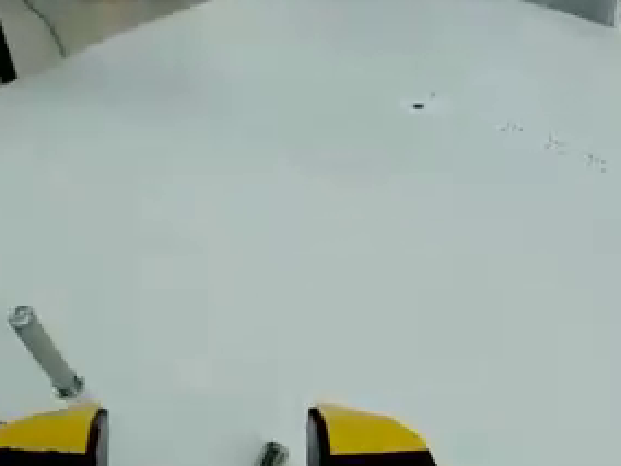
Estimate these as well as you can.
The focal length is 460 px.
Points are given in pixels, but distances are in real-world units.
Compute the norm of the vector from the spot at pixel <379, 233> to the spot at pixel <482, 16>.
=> 23.9 inches
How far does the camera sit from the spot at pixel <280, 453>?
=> 6.9 inches
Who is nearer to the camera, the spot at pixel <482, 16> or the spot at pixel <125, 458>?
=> The spot at pixel <125, 458>
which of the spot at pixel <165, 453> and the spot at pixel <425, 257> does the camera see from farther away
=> The spot at pixel <425, 257>
